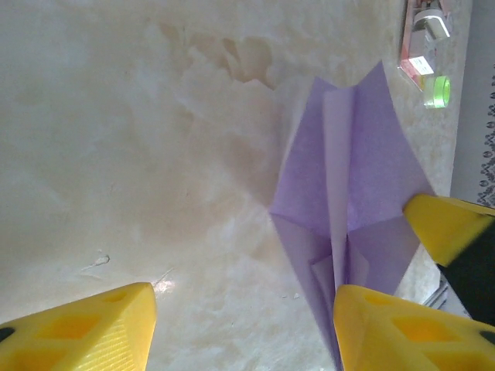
The depth at the paper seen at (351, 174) is 18.8 cm.
In the left-right direction, the paper is displaced from the claw by 6.6 cm to the right.
